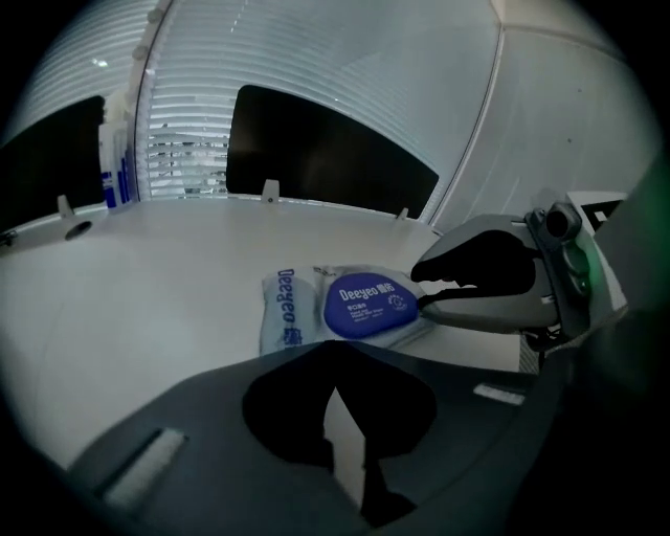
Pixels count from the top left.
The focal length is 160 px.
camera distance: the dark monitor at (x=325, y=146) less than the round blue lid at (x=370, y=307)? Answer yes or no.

No

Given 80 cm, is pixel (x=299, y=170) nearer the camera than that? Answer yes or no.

Yes

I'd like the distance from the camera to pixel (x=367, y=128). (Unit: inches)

13.3

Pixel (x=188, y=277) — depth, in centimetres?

14.1

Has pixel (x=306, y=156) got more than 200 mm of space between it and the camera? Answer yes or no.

Yes

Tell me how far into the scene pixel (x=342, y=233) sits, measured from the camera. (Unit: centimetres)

32.7

